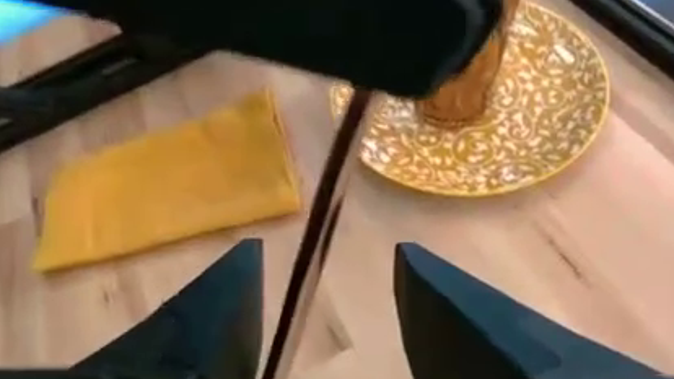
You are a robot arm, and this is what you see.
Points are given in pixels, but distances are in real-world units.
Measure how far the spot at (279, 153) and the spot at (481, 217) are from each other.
16.6 centimeters.
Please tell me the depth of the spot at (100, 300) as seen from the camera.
40.5 centimeters.
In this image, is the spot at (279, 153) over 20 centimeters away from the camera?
Yep.
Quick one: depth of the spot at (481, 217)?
39.9 centimeters.
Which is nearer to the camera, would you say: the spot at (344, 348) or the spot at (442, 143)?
The spot at (344, 348).
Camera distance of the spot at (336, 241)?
40.5 centimeters.
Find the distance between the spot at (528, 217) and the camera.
39.5 centimeters.
